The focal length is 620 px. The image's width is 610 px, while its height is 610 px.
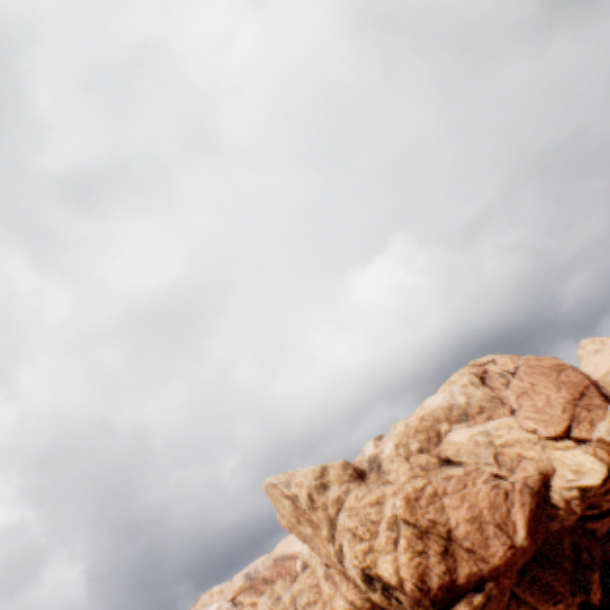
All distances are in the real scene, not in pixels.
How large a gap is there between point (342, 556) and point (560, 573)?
85.0ft

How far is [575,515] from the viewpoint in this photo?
79.1 meters

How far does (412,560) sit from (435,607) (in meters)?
6.84

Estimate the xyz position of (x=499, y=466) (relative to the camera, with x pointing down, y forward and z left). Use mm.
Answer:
(19999, 81353, -23399)

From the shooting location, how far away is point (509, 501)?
75.1 m

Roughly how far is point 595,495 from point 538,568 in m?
11.3

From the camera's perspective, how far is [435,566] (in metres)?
72.7

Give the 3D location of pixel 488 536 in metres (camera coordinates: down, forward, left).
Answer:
(25.86, 73.29, -19.83)

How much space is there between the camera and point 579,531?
82.9 m

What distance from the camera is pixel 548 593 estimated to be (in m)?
79.6

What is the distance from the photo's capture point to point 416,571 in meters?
72.3

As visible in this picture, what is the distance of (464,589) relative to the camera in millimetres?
73606

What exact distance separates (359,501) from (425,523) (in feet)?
28.8

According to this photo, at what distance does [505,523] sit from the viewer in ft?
242

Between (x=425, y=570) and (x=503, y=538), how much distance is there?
9256 millimetres

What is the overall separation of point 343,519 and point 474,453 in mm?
18721

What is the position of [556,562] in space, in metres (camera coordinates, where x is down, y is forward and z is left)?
(31.11, 80.71, -29.65)

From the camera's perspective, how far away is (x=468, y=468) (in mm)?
78891
